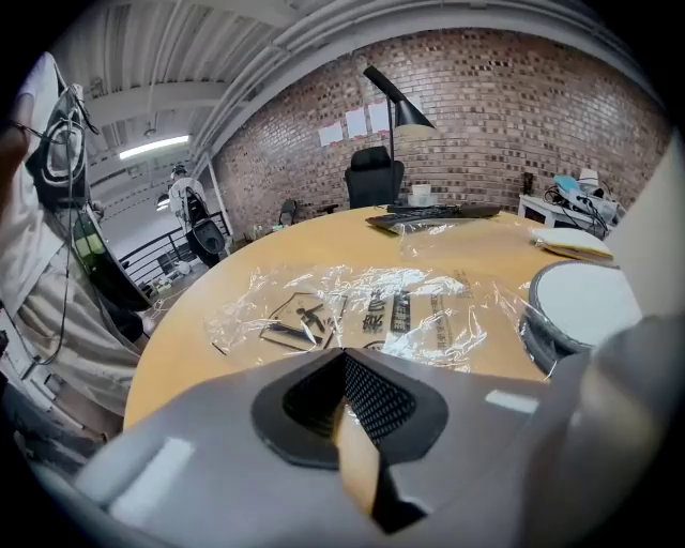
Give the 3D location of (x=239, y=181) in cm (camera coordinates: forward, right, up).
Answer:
(274.8, -211.7, 189.0)

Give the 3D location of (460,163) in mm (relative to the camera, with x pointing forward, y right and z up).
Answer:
(1087, 1069, 985)

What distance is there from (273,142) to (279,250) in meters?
2.612

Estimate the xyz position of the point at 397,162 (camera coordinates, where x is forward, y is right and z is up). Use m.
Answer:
(1.125, 0.455, 0.901)

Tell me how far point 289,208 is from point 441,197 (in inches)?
77.49

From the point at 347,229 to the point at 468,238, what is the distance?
287 millimetres

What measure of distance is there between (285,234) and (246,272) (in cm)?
24.5

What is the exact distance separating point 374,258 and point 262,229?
3.444m

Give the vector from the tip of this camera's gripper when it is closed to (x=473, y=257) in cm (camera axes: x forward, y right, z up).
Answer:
(9.3, 19.0, 7.6)

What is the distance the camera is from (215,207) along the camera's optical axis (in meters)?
3.509

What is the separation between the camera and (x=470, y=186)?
45.04 inches

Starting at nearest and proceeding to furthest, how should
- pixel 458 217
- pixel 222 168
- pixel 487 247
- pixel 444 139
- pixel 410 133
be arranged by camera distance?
pixel 487 247
pixel 458 217
pixel 410 133
pixel 444 139
pixel 222 168

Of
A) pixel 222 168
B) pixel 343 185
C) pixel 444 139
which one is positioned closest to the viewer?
pixel 444 139

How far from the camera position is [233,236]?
3734 millimetres

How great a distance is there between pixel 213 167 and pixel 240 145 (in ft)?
5.121

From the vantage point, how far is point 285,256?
0.328 meters

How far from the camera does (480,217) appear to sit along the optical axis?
0.352 metres

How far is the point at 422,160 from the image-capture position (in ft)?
4.098

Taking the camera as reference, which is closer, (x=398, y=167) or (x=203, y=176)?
(x=398, y=167)

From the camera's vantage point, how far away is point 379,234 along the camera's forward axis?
1.132 feet

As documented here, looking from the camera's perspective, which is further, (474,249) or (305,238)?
(305,238)

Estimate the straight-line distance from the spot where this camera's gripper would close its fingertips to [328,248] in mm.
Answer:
239

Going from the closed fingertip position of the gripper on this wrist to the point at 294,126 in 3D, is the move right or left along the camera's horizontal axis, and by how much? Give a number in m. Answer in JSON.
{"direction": "left", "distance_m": 0.624}

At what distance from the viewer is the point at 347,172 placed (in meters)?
1.326

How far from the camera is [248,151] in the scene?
2230mm
